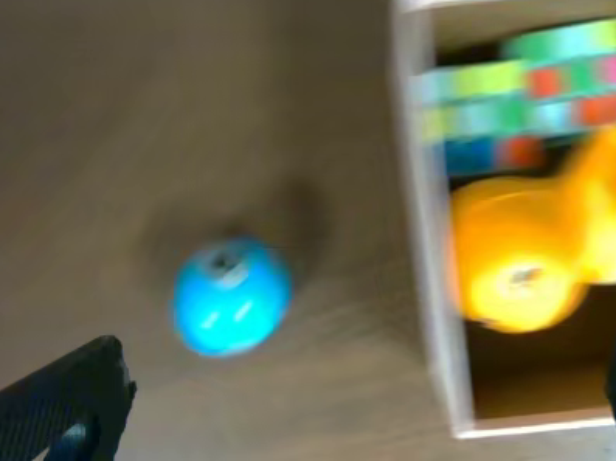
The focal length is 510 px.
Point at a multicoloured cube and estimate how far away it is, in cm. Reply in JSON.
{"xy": [567, 86], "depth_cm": 26.6}
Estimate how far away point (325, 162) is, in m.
0.324
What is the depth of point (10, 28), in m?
0.343
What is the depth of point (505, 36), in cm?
27.0
